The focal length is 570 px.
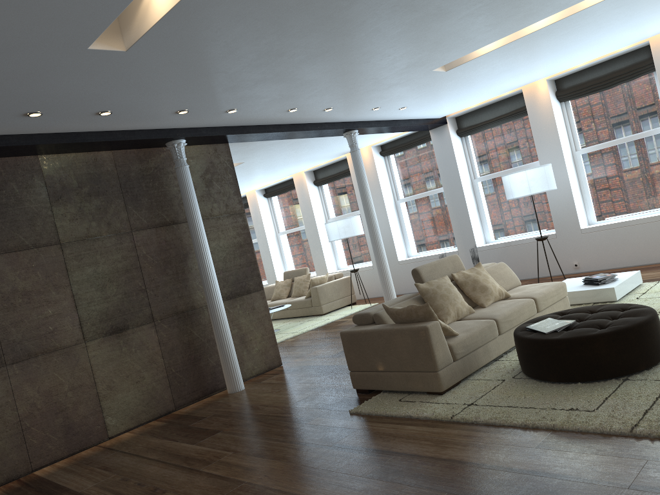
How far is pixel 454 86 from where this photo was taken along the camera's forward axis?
7527 millimetres

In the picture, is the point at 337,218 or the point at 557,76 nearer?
the point at 557,76

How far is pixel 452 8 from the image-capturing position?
181 inches

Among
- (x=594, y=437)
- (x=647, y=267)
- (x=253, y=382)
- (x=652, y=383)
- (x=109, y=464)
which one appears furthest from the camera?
(x=647, y=267)

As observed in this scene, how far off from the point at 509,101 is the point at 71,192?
691 cm

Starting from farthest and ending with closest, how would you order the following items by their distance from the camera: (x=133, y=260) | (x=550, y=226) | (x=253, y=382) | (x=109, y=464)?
(x=550, y=226) > (x=253, y=382) > (x=133, y=260) > (x=109, y=464)

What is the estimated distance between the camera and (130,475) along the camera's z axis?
4463 millimetres

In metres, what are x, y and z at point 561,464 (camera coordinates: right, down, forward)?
(1.21, 1.14, 3.00)

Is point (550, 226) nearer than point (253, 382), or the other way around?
point (253, 382)

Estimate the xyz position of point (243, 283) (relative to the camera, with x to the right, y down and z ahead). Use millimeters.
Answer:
(-1063, 442, 7063)

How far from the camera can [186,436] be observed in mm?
5148

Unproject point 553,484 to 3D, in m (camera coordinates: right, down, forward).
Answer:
(1.10, 1.17, 2.82)

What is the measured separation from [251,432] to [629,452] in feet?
9.63

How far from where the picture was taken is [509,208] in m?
9.82

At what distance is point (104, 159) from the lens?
19.9ft

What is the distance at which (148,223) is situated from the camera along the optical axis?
20.7ft

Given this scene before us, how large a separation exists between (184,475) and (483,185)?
7541 millimetres

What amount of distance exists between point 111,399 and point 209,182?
107 inches

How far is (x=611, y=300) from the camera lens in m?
6.28

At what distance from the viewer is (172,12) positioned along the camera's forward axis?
348cm

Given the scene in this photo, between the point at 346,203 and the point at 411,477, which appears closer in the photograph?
the point at 411,477

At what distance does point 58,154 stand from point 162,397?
2.75 metres

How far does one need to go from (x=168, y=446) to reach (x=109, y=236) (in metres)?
2.30
